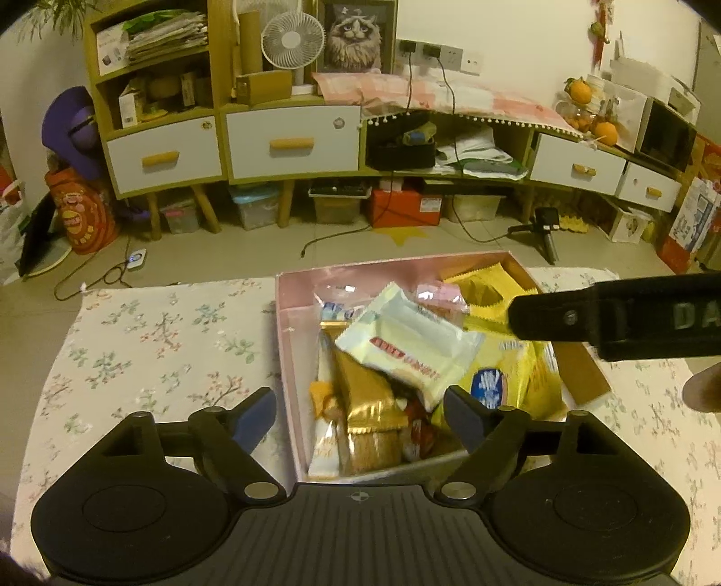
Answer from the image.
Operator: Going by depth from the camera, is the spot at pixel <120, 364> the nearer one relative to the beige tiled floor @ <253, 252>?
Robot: yep
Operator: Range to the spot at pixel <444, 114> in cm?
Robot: 89.2 centimetres from the camera.
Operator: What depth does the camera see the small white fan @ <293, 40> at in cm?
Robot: 70.9 centimetres, roughly.
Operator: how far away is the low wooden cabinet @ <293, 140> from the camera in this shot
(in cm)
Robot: I'd estimate 82.7 centimetres.
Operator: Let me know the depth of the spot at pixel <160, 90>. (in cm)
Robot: 73.7 centimetres, roughly.
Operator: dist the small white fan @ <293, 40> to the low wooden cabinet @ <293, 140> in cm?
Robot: Approximately 31.9 centimetres.
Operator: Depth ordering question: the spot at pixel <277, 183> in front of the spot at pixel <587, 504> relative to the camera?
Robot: nope
